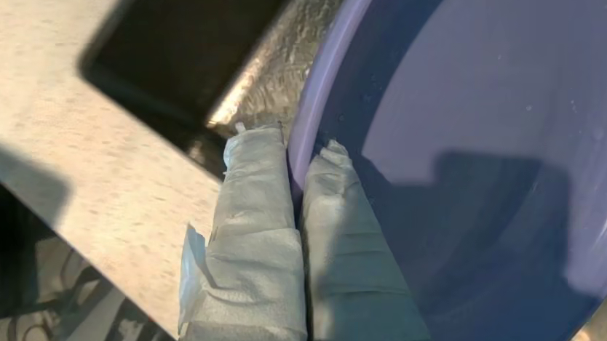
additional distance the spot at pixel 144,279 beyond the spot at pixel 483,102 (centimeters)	15
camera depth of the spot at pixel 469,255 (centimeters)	19
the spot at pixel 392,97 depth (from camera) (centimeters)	14
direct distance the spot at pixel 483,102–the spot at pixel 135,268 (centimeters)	24
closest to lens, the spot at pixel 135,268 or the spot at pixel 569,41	spot at pixel 569,41
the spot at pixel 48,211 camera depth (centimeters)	33
